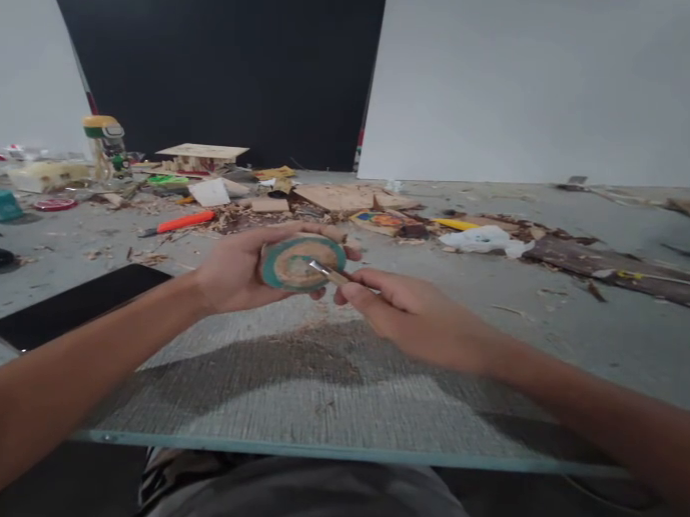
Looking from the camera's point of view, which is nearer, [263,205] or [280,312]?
[280,312]

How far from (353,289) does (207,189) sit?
21.05 inches

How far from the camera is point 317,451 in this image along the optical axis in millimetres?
222

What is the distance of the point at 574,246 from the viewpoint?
1.932 ft

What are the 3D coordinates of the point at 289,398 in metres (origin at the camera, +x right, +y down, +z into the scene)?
(-0.044, 0.143, 0.250)

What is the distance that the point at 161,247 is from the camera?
17.44 inches

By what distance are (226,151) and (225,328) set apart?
2.510 feet

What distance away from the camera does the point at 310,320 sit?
1.098ft

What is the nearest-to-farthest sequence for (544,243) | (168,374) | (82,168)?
1. (168,374)
2. (544,243)
3. (82,168)

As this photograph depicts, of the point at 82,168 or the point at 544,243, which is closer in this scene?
the point at 544,243

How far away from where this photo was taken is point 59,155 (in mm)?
917

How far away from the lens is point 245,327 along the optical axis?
312 millimetres

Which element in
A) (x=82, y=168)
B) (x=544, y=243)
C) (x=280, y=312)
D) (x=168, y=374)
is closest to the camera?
(x=168, y=374)

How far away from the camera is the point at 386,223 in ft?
1.912

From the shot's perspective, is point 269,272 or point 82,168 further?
point 82,168

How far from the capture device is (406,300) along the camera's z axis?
0.765 feet

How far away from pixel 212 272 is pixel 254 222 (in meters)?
0.360

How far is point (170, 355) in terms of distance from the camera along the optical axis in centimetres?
26.8

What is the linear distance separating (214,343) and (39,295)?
23.0 cm

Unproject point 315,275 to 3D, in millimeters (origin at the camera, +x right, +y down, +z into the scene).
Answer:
(-26, 19, 276)

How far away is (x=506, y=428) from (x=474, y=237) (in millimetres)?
376

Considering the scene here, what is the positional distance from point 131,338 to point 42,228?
463mm

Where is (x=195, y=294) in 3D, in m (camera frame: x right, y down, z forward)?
(-0.112, 0.037, 0.227)
